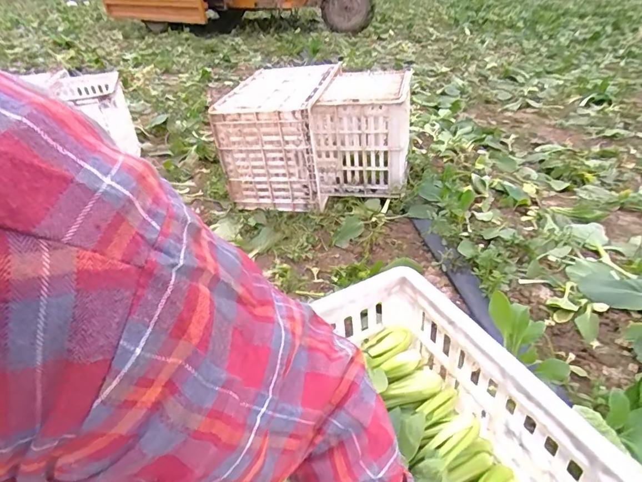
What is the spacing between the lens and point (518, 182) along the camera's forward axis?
4.351 ft

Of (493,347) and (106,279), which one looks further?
(493,347)

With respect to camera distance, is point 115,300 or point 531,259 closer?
point 115,300

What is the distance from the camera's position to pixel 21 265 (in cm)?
12.8

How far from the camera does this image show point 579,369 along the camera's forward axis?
0.761 meters

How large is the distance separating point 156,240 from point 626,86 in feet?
9.358

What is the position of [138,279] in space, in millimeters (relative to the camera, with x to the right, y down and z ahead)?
(-71, 15, 157)

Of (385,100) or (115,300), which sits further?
(385,100)

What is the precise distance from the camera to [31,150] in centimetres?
13.6

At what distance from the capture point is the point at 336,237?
112.4cm

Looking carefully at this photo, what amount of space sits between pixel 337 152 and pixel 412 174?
301 millimetres

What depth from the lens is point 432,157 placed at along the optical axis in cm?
151.2

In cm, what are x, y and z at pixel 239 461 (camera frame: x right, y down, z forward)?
(-4.4, 11.8, 21.5)

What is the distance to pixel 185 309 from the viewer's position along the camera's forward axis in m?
0.172

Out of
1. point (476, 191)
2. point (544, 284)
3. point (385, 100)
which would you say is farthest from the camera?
point (476, 191)

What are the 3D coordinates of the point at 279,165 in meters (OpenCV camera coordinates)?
(-0.125, -0.228, 1.227)

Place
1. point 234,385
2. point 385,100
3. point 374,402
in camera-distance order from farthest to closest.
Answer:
1. point 385,100
2. point 374,402
3. point 234,385

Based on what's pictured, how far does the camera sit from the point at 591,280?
0.898 metres

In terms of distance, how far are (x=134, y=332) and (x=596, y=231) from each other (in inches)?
48.59

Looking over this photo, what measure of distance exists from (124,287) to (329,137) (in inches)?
45.02

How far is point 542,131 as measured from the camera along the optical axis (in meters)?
1.768

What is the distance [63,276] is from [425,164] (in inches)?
53.47
